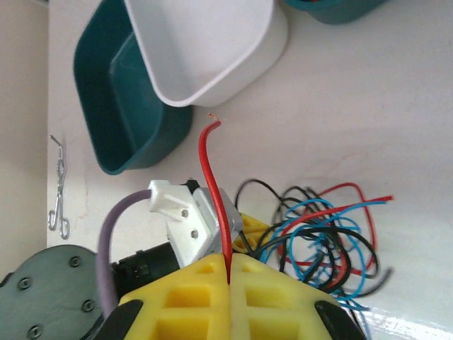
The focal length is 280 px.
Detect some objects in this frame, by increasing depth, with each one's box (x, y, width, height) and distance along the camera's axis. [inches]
1. white plastic container: [125, 0, 162, 107]; 14.4 in
2. dark green plastic container: [74, 0, 119, 174]; 18.2 in
3. metal scissors: [47, 135, 23, 105]; 25.4 in

